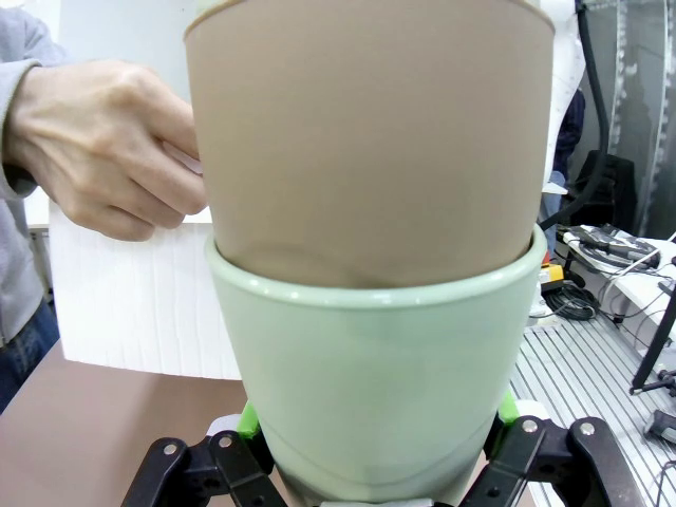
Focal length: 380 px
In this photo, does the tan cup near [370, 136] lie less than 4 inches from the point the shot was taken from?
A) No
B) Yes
B
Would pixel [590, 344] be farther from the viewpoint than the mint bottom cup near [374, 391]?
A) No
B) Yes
B
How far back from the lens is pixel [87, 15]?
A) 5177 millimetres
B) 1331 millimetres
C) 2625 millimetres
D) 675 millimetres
B
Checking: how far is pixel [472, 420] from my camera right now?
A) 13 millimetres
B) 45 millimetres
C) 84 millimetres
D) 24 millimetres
C
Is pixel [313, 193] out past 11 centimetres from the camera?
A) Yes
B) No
B
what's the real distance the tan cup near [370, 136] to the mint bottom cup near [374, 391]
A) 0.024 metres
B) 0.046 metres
B
